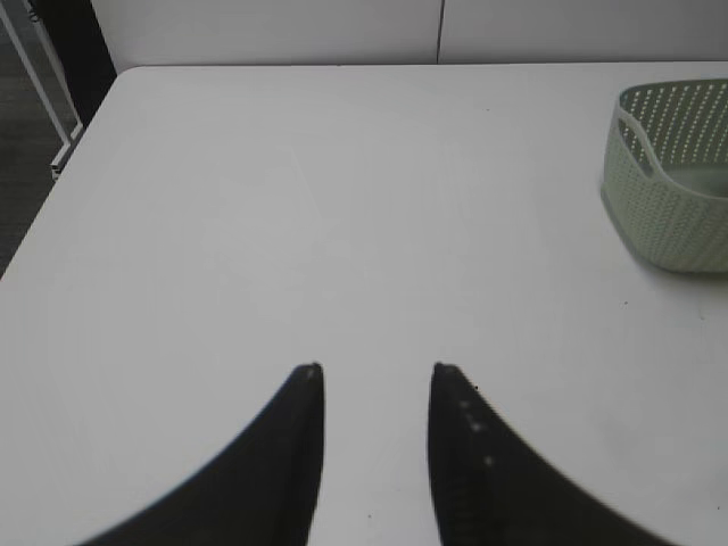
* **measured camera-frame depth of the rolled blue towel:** No rolled blue towel in this image
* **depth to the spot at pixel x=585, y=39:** 65.3 centimeters
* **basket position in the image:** x=671, y=217
